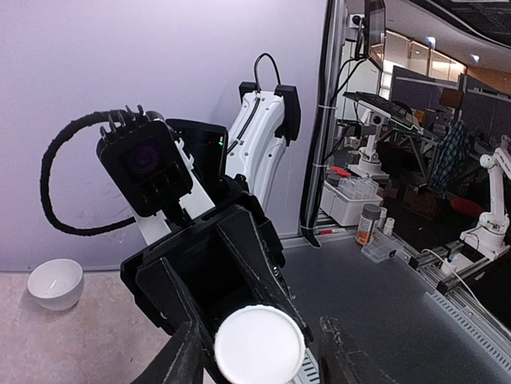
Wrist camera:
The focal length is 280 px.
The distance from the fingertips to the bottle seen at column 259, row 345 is 1.9 centimetres.
